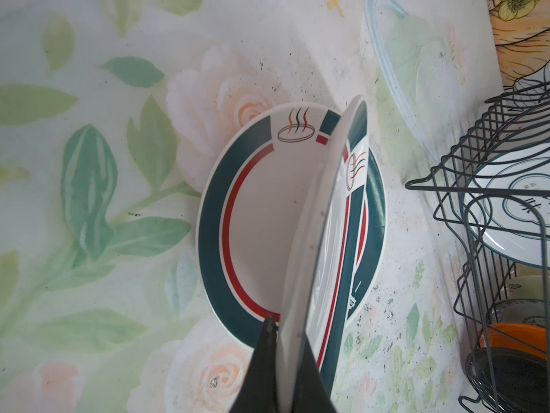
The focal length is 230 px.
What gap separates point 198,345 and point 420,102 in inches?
13.02

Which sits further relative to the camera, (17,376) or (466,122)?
(466,122)

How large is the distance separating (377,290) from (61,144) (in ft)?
0.94

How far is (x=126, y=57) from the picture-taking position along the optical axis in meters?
0.13

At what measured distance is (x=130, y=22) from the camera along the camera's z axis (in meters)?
0.13

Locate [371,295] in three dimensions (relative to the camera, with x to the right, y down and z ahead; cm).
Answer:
(10.6, 9.0, 25.2)

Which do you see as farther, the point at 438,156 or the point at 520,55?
the point at 520,55

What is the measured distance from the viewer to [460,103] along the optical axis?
1.085 feet

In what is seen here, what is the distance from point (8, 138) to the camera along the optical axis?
11.0cm

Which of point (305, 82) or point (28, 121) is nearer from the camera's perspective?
point (28, 121)

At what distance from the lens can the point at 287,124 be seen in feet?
0.54

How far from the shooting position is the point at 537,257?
1.034 ft

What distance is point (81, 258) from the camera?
0.416 feet

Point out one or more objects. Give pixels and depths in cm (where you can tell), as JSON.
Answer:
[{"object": "matching plate", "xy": [257, 221], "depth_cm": 16.7}, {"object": "green-rimmed plate", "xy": [321, 232]}]

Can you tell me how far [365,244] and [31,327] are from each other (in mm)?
227

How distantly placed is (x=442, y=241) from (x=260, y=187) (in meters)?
0.30

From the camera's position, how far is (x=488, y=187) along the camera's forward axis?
1.025ft

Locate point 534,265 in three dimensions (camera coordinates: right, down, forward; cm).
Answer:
(37.2, 7.8, 32.1)
